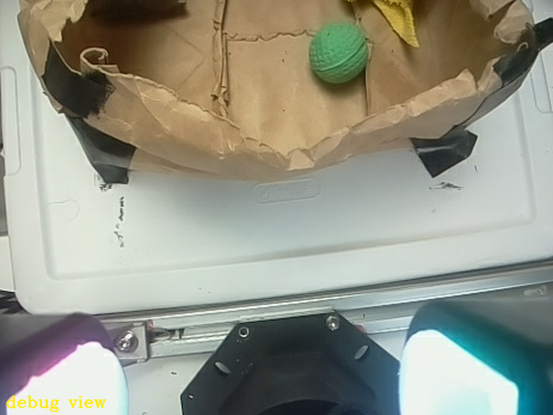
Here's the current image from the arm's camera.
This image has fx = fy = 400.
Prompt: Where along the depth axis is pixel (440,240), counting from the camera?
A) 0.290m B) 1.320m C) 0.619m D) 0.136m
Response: A) 0.290m

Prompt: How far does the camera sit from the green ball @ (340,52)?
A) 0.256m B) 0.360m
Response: A) 0.256m

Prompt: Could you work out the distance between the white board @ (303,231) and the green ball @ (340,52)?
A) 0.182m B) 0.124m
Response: B) 0.124m

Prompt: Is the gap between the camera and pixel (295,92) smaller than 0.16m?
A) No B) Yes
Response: A) No

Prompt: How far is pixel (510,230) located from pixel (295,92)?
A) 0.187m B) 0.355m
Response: A) 0.187m

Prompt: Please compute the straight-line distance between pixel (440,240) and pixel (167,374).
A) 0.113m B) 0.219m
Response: B) 0.219m

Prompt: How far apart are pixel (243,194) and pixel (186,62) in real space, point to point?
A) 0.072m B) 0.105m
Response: B) 0.105m

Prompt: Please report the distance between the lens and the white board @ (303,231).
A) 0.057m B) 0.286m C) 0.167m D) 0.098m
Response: B) 0.286m

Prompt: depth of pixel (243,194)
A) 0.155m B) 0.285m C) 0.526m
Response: B) 0.285m

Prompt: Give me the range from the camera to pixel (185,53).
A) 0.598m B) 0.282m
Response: B) 0.282m

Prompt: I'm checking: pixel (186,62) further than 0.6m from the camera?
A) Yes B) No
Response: B) No

